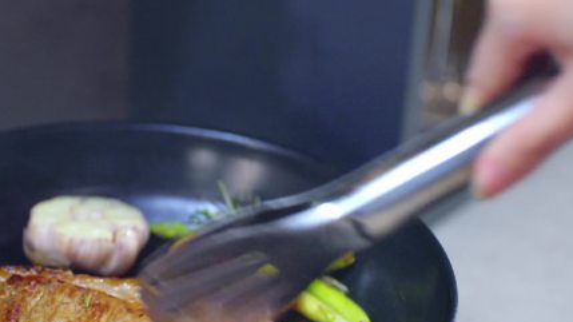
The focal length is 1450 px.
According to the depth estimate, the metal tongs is 21.5 in from the camera.
